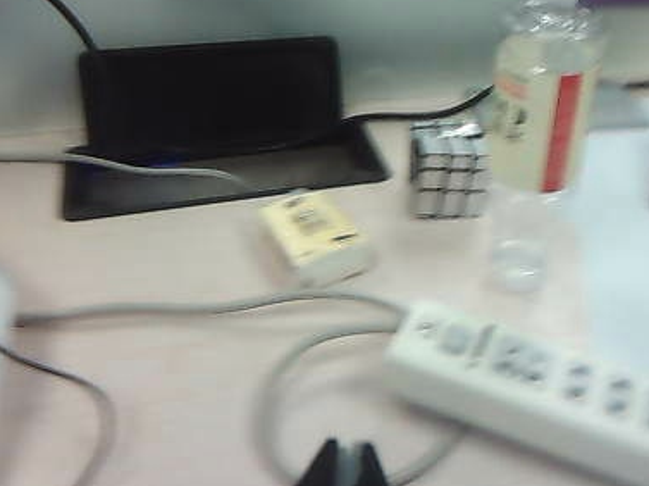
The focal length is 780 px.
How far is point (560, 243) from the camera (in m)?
0.613
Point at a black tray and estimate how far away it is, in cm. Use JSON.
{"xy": [212, 131], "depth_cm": 70.1}
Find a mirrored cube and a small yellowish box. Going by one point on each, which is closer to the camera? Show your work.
Mirrored cube: pixel (448, 168), depth ≈ 60.8 cm
Small yellowish box: pixel (310, 236), depth ≈ 54.9 cm
Compare the depths: 54.9 < 60.8
Closer to the camera: small yellowish box
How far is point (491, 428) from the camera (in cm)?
43.4
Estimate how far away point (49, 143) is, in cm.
68.6
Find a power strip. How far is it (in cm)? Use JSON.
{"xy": [565, 392], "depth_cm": 42.8}
